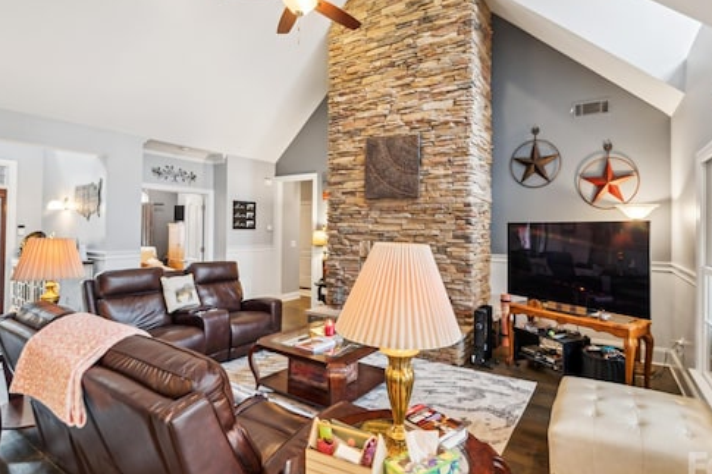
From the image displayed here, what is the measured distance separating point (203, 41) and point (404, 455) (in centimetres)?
491

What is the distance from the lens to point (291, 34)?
5.05 metres

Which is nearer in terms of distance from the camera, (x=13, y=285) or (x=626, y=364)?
(x=626, y=364)

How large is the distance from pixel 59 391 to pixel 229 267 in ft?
10.4

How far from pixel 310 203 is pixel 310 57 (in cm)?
372

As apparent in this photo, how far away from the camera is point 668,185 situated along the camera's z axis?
379cm

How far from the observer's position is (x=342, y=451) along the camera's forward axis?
1.18 meters

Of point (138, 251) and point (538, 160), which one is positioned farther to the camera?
point (138, 251)

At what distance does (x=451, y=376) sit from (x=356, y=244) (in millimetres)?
2010

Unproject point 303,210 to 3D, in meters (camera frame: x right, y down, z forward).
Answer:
(-1.18, -0.61, 8.72)

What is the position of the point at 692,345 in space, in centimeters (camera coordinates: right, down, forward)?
(262, 84, 294)

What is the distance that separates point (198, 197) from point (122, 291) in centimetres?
399

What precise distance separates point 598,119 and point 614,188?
0.79m

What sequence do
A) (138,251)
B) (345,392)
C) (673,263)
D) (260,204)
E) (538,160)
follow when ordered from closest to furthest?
(345,392) → (673,263) → (538,160) → (138,251) → (260,204)

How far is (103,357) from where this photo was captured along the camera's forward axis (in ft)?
4.76

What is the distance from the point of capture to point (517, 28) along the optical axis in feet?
15.2

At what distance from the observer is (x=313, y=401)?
114 inches

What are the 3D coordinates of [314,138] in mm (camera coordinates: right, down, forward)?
(-714, -1739, 6761)

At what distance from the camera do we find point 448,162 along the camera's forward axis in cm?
418

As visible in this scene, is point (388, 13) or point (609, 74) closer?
point (609, 74)

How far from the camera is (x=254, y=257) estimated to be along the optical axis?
7.07 metres

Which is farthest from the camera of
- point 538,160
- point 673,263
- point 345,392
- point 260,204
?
point 260,204

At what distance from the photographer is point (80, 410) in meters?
1.42
